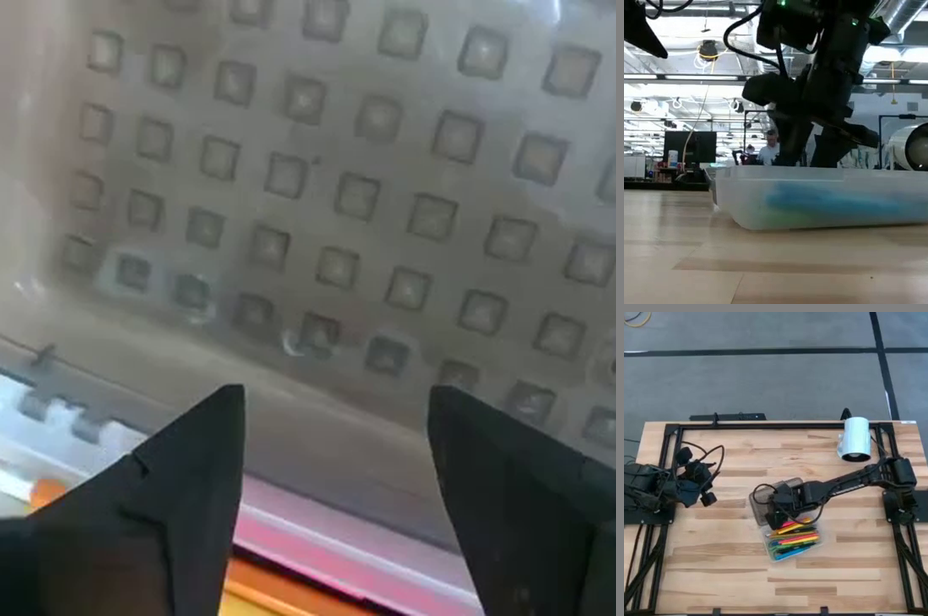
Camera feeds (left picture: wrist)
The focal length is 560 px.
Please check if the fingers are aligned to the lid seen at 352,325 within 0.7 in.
yes
